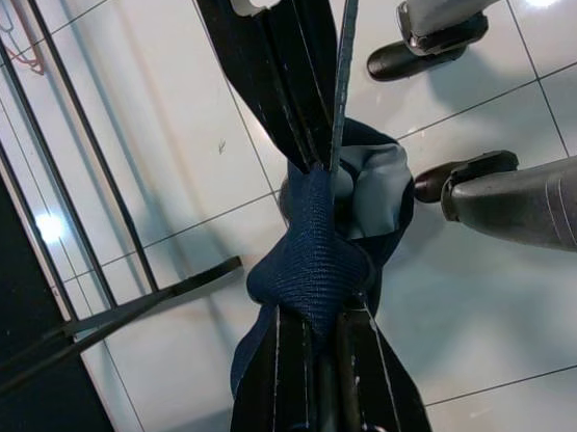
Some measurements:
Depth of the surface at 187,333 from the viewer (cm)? 96.4 cm
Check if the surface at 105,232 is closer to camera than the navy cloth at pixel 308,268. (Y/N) N
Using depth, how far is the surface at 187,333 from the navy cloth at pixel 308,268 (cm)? 94.3 cm
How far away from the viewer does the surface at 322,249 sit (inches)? 3.6 in
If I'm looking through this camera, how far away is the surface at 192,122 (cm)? 90.9 cm
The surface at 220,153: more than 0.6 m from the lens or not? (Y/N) Y
